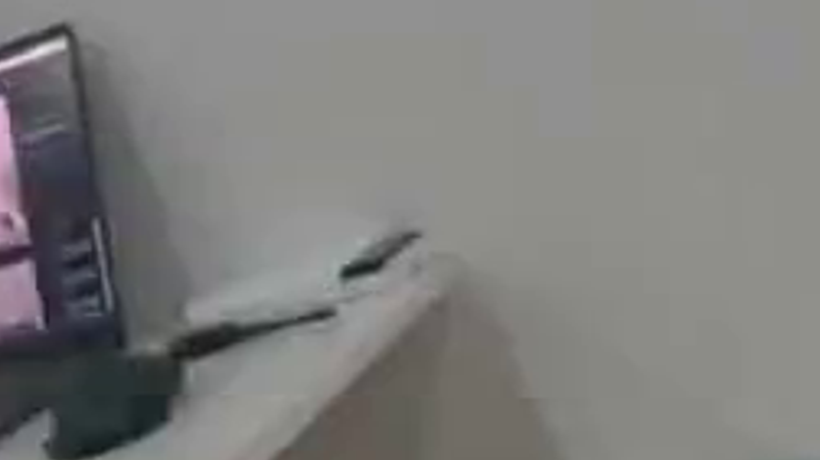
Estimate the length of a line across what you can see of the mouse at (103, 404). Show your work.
Real span ≈ 7.1 cm
Opposite edges: (50, 422), (180, 379)
Apparent span = √((180 - 50)² + (422 - 379)²) = 137 px
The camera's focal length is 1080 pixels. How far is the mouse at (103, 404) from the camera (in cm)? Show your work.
Depth = focal length · real span / apparent span = 1080 · 7.1 / 137 = 56.0 cm
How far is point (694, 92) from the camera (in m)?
0.723
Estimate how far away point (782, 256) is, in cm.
73.3
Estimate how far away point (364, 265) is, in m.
0.739
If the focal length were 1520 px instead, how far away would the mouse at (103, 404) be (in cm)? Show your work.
Depth = focal length · real span / apparent span = 1520 · 7.1 / 137 = 78.8 cm
